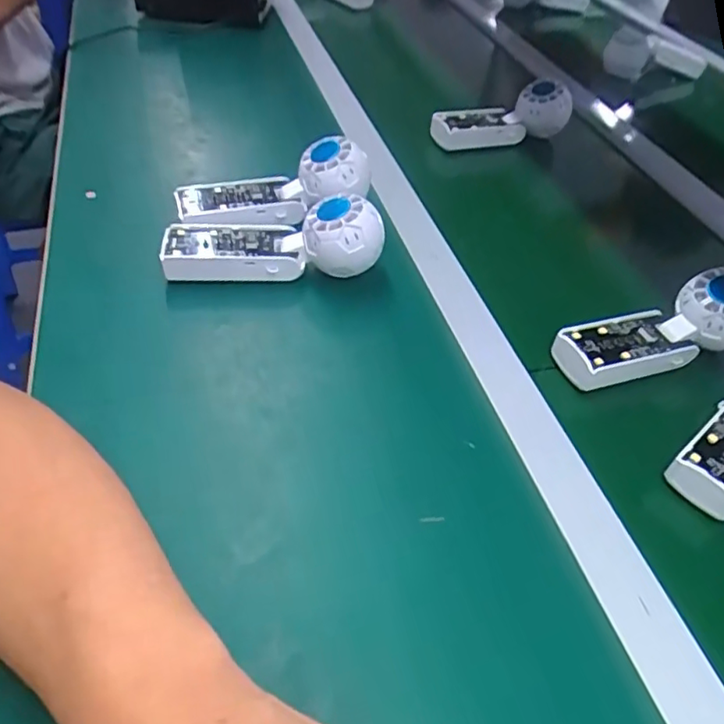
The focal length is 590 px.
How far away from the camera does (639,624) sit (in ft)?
1.025

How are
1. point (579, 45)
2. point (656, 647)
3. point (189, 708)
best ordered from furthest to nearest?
1. point (579, 45)
2. point (656, 647)
3. point (189, 708)

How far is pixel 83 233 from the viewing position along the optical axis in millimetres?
1019

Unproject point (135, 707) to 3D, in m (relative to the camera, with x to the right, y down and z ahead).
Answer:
(-0.080, 0.122, 0.207)

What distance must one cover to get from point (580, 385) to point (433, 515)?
0.163 m

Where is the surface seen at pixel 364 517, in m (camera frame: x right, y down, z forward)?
(0.002, 0.090, 0.340)

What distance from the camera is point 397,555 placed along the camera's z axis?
0.328 meters

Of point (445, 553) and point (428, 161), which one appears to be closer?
point (445, 553)

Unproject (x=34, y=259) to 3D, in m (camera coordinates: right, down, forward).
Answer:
(-0.709, -0.222, 1.275)

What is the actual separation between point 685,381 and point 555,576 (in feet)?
0.734

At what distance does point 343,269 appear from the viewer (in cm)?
46.7

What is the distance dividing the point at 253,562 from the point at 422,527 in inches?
3.80

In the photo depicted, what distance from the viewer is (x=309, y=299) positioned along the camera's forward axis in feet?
1.527

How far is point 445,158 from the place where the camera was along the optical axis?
0.725 meters

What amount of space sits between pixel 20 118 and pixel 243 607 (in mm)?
913

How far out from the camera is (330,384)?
412 mm

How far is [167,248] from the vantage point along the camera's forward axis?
451 millimetres

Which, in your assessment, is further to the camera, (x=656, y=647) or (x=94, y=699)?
(x=656, y=647)

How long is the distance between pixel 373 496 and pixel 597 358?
19.3 centimetres

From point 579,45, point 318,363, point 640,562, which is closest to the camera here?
point 640,562

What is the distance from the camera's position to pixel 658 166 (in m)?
0.655

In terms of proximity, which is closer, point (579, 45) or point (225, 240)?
point (225, 240)

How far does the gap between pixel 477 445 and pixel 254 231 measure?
0.248 metres
